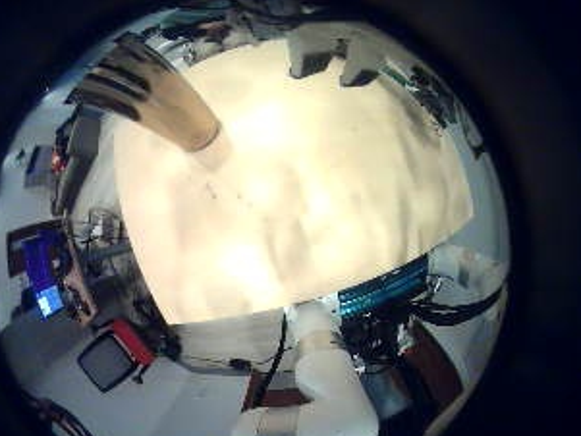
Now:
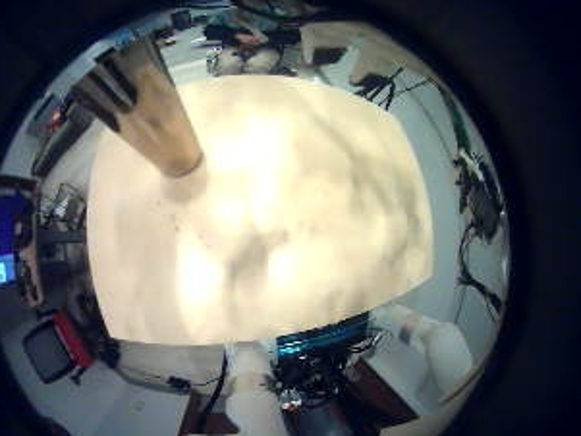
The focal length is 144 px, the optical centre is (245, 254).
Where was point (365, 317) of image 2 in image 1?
[424, 262]
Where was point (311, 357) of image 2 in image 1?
[374, 315]
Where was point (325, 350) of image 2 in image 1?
[386, 306]
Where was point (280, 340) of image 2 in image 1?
[342, 296]
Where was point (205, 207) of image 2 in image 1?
[236, 168]
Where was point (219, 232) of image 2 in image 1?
[256, 188]
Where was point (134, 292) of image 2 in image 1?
[184, 272]
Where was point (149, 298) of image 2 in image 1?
[200, 273]
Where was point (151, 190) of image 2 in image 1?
[179, 167]
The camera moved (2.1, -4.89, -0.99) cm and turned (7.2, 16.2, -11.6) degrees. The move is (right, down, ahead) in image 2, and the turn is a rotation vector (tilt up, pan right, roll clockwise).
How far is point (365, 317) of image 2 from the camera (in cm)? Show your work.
Same point in image 1: (424, 262)
Lens distortion: too large to triangulate
Depth by eye ≈ 36.7 cm
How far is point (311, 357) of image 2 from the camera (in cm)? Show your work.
Same point in image 1: (374, 315)
Lens distortion: too large to triangulate
Depth by eye ≈ 37.6 cm
